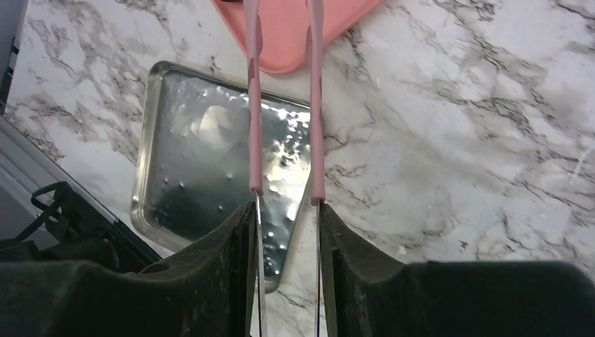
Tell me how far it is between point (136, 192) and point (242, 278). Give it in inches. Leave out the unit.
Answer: 11.1
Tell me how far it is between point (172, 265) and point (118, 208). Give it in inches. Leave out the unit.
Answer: 13.1
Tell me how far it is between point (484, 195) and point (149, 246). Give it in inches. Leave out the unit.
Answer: 13.3
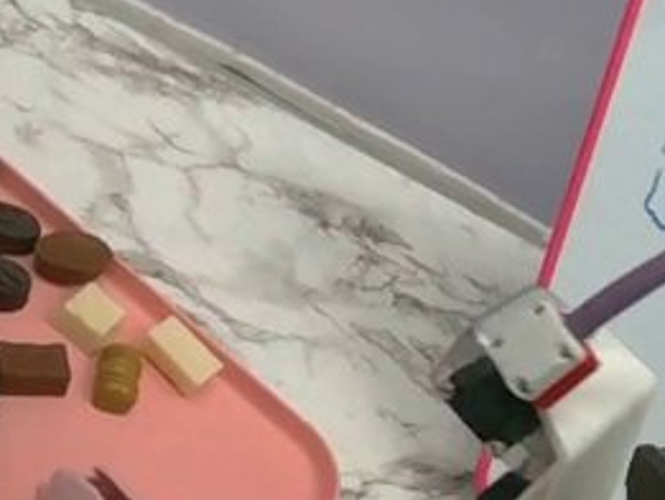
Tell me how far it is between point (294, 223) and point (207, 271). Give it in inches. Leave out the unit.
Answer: 3.3
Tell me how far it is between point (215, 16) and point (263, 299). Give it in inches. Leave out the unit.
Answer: 9.2
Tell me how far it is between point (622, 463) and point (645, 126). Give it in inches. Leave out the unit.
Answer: 12.3
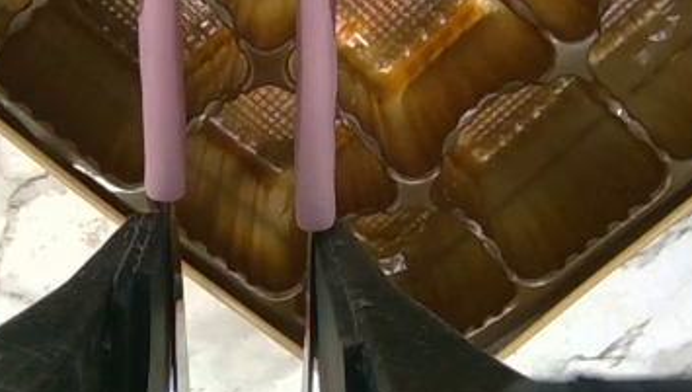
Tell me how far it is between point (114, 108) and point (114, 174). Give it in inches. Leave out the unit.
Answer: 0.9
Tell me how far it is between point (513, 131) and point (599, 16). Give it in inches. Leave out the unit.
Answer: 2.6
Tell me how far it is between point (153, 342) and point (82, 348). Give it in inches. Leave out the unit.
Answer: 1.2
